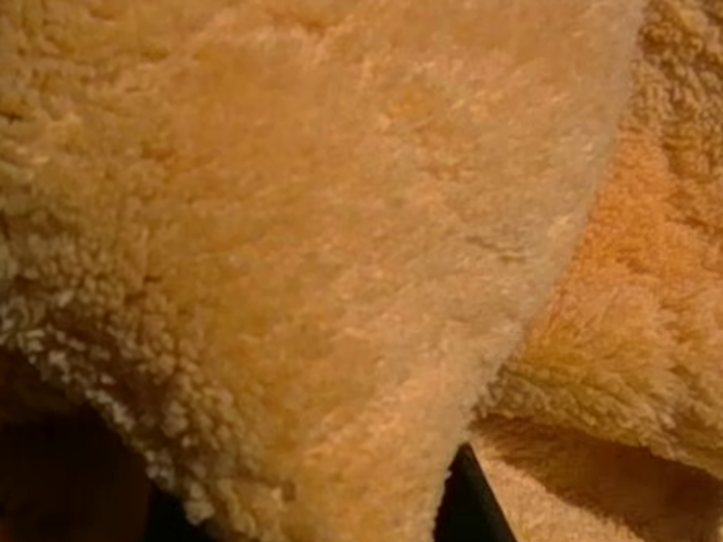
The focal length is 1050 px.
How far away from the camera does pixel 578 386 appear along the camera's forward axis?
0.367 feet

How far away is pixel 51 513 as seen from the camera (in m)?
0.10

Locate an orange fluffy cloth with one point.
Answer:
(321, 137)

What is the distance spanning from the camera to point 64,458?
104mm

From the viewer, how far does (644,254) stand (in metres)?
0.12

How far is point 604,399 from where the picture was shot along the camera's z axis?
11.2cm

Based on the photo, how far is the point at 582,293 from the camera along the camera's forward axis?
11.4 centimetres
